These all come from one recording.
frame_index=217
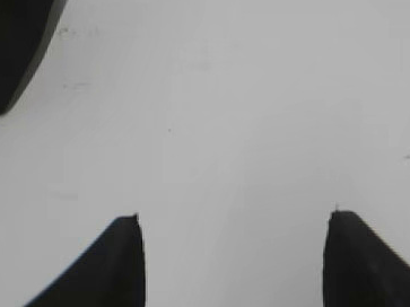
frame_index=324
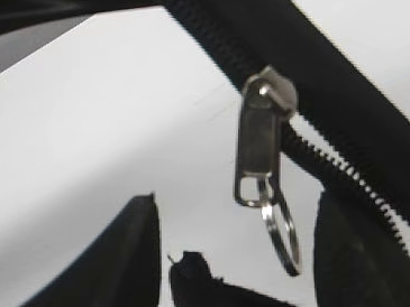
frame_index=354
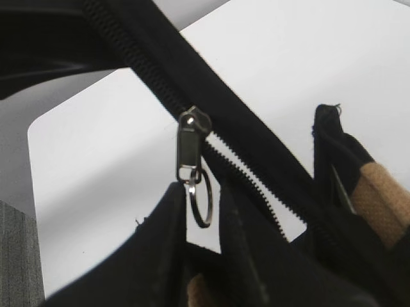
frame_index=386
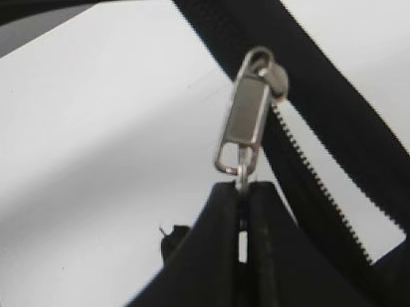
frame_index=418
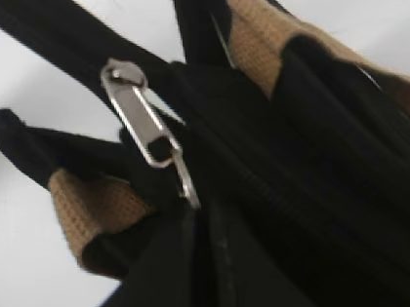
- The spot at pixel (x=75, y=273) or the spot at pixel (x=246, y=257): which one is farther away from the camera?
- The farther one is the spot at pixel (x=75, y=273).
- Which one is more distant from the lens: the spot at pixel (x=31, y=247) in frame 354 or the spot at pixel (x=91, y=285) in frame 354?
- Farther: the spot at pixel (x=31, y=247) in frame 354
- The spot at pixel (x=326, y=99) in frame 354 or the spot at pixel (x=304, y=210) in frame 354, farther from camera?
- The spot at pixel (x=326, y=99) in frame 354 is more distant.
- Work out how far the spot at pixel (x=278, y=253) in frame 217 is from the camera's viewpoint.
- 0.344 m, roughly.
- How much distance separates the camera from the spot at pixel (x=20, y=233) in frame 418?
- Estimated at 0.402 m.
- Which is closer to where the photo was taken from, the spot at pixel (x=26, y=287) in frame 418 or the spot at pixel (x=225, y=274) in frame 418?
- The closer one is the spot at pixel (x=225, y=274) in frame 418.
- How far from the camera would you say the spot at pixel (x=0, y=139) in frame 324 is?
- Roughly 0.526 m.
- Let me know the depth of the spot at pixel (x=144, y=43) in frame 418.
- It's roughly 0.399 m from the lens.
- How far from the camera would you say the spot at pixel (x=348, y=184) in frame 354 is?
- Looks like 0.117 m.
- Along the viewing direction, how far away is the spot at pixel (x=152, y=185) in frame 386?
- Roughly 0.393 m from the viewpoint.
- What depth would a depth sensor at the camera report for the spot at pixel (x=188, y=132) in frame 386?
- I'd say 0.404 m.
